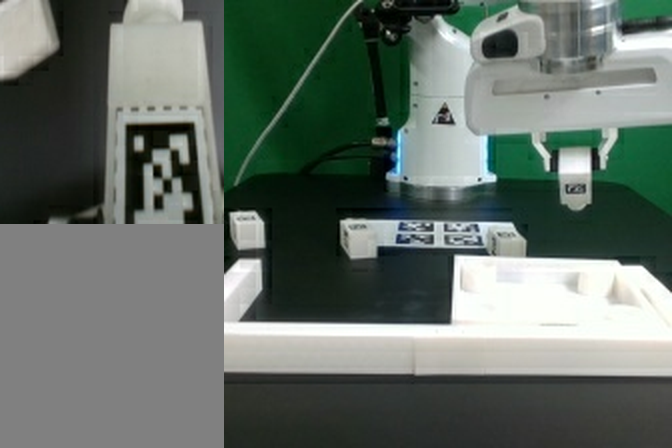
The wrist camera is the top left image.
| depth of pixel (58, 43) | 20.0 centimetres. |
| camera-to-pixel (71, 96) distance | 20.3 centimetres. |
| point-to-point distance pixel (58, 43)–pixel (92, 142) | 4.4 centimetres. |
